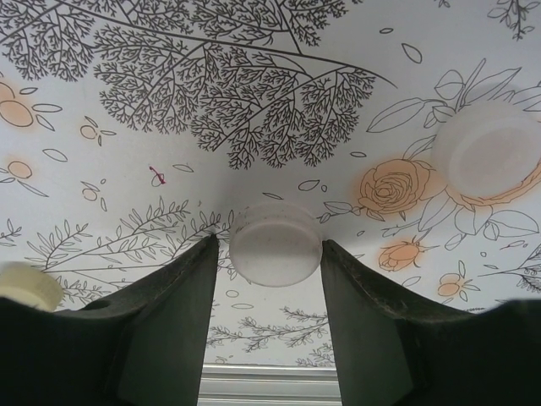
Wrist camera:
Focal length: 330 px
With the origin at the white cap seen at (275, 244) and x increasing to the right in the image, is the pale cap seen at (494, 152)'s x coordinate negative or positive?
Positive
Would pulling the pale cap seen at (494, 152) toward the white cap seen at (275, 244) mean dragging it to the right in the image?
No
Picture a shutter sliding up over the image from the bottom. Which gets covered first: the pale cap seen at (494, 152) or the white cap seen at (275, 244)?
The white cap
